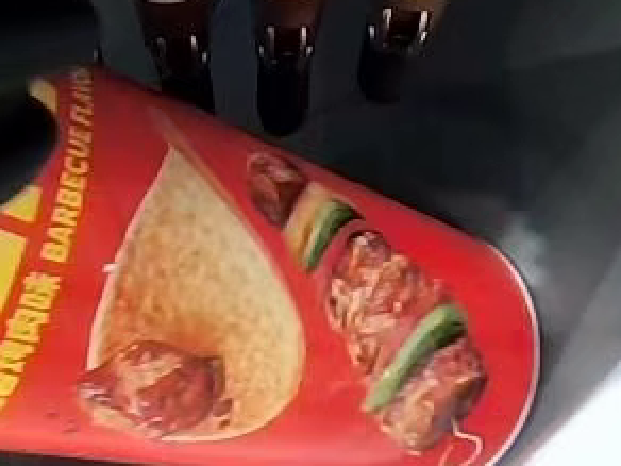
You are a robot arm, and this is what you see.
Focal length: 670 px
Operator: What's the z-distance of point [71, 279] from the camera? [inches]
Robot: Around 3.5 in.
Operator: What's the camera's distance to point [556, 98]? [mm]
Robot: Around 155 mm.
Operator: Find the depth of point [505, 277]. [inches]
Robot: Around 5.6 in.
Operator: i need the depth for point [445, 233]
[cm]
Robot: Around 13.7 cm.
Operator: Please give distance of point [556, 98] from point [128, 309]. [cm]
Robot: Around 10.8 cm.
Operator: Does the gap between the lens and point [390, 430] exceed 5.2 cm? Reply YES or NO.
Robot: YES.
